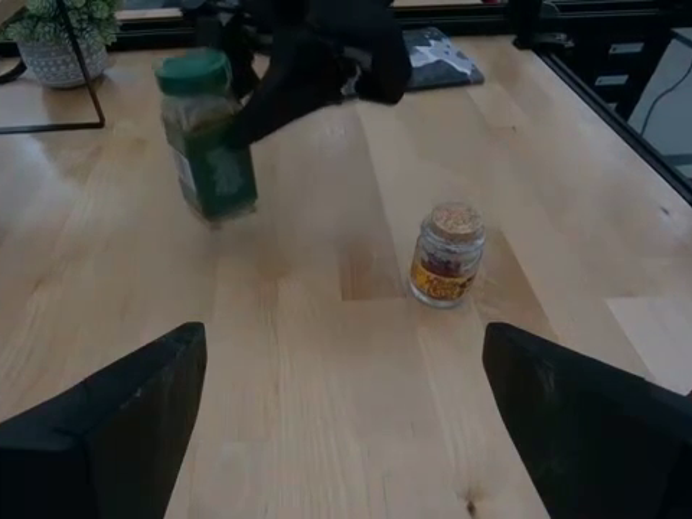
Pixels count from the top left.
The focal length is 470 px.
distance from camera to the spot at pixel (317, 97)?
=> Roughly 282 mm.
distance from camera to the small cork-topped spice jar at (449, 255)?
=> Roughly 280 mm.
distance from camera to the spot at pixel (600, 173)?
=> Roughly 421 mm.
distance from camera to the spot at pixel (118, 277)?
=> Roughly 312 mm.
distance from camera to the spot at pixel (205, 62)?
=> Roughly 262 mm.
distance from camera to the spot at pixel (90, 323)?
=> Roughly 282 mm.
